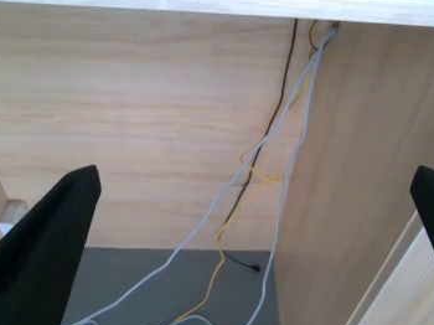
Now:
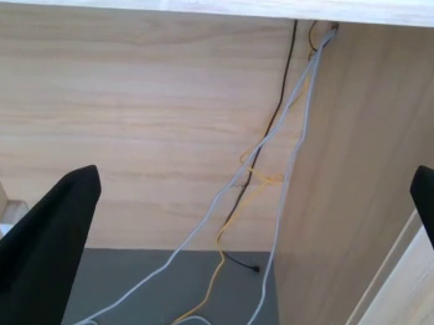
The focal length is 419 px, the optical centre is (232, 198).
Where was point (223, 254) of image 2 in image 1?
[223, 254]
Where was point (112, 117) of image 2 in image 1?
[111, 116]
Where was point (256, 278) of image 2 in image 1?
[256, 277]
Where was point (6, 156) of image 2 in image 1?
[6, 156]
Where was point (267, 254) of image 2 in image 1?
[267, 254]
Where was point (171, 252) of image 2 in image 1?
[171, 251]
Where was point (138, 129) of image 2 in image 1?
[138, 128]
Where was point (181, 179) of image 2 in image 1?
[181, 178]
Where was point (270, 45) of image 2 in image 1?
[271, 44]
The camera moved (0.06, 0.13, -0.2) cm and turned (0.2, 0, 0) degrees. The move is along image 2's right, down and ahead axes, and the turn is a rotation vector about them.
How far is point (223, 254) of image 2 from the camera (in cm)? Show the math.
In image 1: (223, 254)
Lens distortion: small
Without the rotation = (223, 254) rotated by (-0.2, 0, 0) degrees = (223, 255)
Shift in y = 255 - 254 = 1 px, too small to triangulate
Depth by eye ≈ 133.0 cm
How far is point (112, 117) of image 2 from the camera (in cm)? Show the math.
In image 1: (111, 116)
Lens distortion: small
Without the rotation = (111, 116) rotated by (-0.2, 0, 0) degrees = (111, 118)
Shift in x = 111 - 112 = -1 px, too small to triangulate
Depth by eye ≈ 97.6 cm
